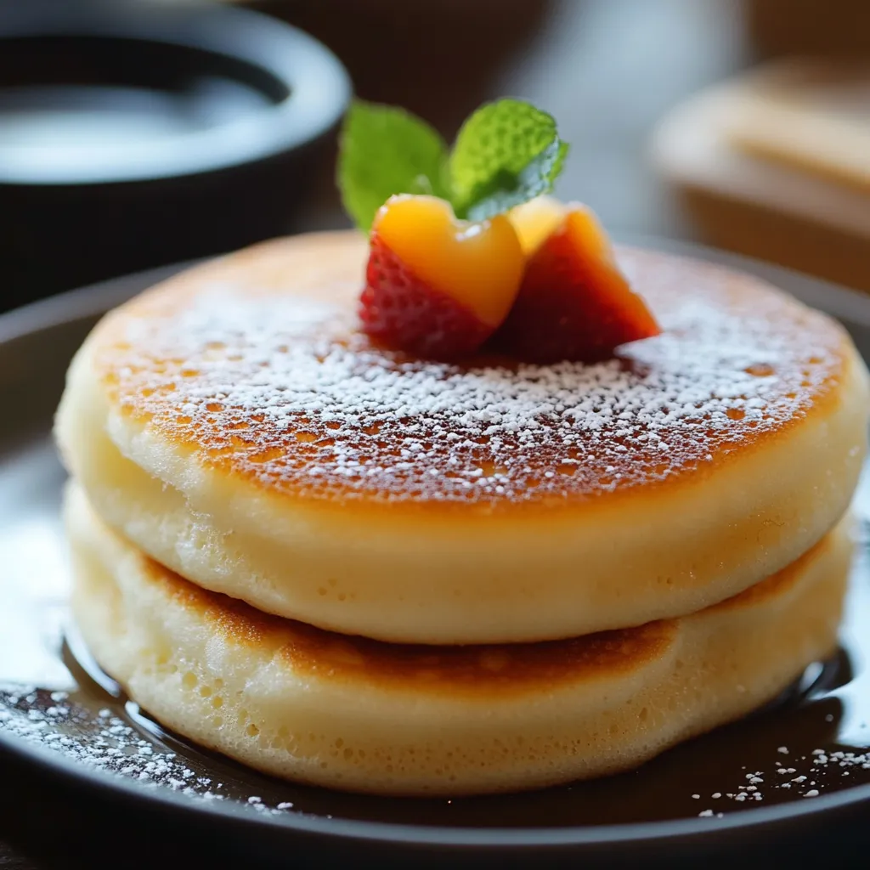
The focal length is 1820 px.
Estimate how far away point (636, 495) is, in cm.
22.6
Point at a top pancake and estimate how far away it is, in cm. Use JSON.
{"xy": [457, 422], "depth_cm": 23.8}
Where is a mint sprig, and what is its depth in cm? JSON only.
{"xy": [456, 176], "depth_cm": 27.6}
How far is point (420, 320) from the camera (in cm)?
25.5
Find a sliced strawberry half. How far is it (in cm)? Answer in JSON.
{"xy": [573, 297], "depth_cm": 25.4}
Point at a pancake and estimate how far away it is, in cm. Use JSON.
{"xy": [464, 451], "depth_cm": 23.2}
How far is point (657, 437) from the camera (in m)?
0.236
